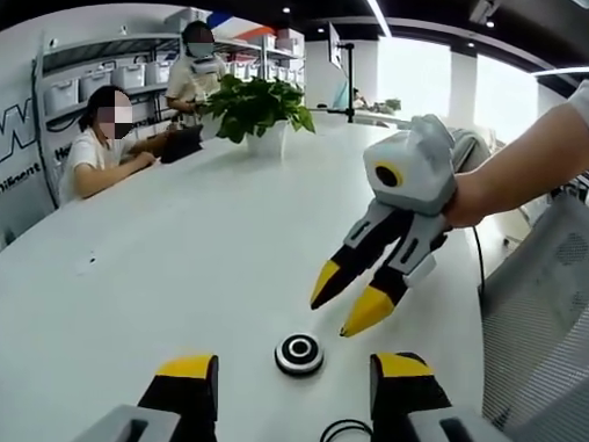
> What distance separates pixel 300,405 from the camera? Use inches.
Relative to the camera, pixel 300,405 sits at a depth of 6.2 in.
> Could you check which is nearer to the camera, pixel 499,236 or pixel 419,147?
Of the two, pixel 499,236 and pixel 419,147, the one nearest the camera is pixel 419,147.
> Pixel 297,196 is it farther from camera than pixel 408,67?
No
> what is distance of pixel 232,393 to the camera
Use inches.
Pixel 232,393 lies at roughly 6.5 in from the camera.
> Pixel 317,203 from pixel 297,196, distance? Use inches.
The actual distance between pixel 317,203 and pixel 297,196 is close to 2.1 in.
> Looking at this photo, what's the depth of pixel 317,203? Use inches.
From where the picture was taken, pixel 317,203 is about 19.1 in away.
